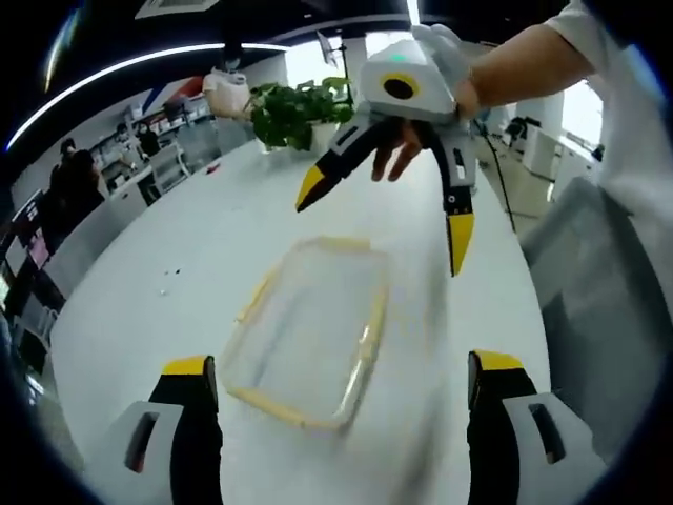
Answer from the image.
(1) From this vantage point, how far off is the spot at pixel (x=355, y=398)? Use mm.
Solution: 178 mm
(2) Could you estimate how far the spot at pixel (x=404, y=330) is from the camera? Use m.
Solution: 0.228 m
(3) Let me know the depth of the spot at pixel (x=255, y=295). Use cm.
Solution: 28.3 cm
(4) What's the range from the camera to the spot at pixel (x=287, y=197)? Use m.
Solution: 0.488 m
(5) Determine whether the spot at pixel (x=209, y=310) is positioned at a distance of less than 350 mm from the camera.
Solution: yes
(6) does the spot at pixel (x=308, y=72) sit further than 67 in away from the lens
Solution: yes
